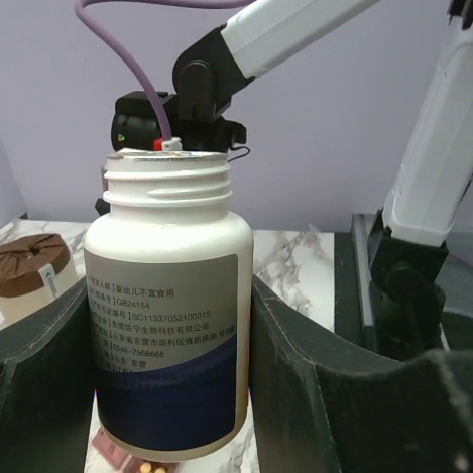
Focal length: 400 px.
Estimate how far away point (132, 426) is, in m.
0.110
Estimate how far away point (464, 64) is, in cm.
30.7
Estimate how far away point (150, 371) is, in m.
0.104
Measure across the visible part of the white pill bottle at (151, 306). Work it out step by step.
True span ≈ 4.4 cm
Endpoints: (89, 305), (249, 308)
Apparent span = √((249 - 89)² + (308 - 305)²) = 160 px
